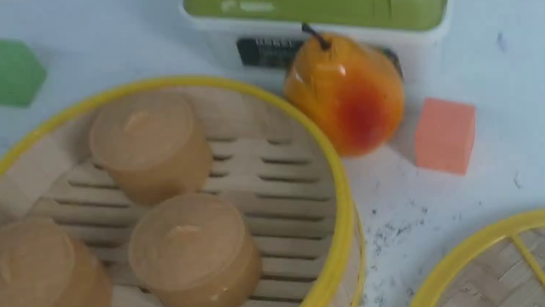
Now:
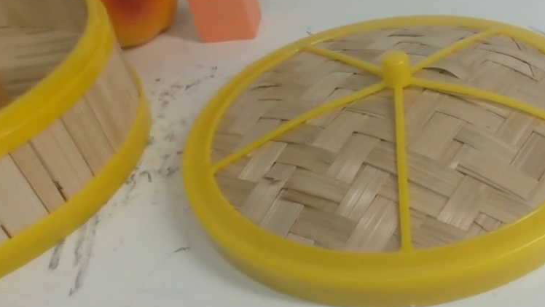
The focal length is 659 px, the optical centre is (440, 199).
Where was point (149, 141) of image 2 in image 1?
[362, 300]
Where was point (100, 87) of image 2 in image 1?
[337, 291]
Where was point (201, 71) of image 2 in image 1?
[412, 212]
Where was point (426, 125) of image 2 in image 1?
out of view
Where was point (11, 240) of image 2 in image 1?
out of view
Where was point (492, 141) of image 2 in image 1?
out of view
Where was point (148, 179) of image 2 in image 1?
out of view
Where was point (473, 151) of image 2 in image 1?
out of view
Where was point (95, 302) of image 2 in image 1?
out of view
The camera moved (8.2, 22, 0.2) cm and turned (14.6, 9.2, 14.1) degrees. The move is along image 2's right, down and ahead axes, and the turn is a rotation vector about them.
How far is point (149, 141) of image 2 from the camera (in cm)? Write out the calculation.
Match in image 1: (362, 300)
Lens distortion: small
Corrected for the turn = (362, 300) rotated by (-14.6, -9.2, -14.1) degrees = (294, 520)
Parallax in y = 520 - 141 = 379 px
Pixels from centre = 520 - 199 = 321 px
Depth = (focal length · move down - pixels from centre · move ahead) / parallax = (659 · 22 - 321 · 0.2) / 379 = (14498 - 64.2) / 379 = 14433.8 / 379 = 38.1 cm
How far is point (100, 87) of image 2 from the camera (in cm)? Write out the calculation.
Match in image 1: (337, 291)
Lens distortion: small
Corrected for the turn = (337, 291) rotated by (-14.6, -9.2, -14.1) degrees = (264, 518)
Parallax in y = 518 - 87 = 431 px
Pixels from centre = 518 - 199 = 319 px
Depth = (focal length · move down - pixels from centre · move ahead) / parallax = (659 · 22 - 319 · 0.2) / 431 = (14498 - 63.8) / 431 = 14434.2 / 431 = 33.5 cm
